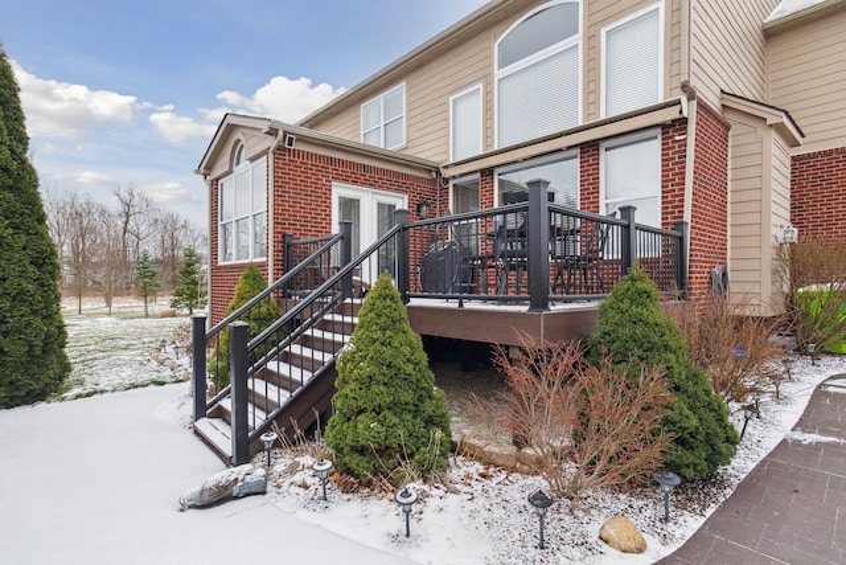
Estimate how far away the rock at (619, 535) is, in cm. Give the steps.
Opposite edges: (604, 522), (645, 550)
Actual span: about 30.5 cm
Apparent span = sqrt((645 - 604)^2 + (550 - 522)^2) = 50 px
Focal length: about 420 px
Depth = focal length * actual span / apparent span = 420 * 30.5 / 50 = 256.2 cm
